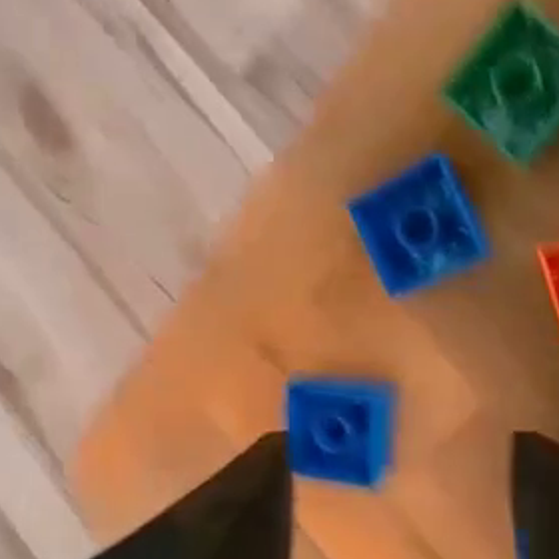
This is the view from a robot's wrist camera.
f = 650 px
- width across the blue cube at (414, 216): 3.4 cm
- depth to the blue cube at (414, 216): 19.5 cm
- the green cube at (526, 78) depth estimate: 17.9 cm
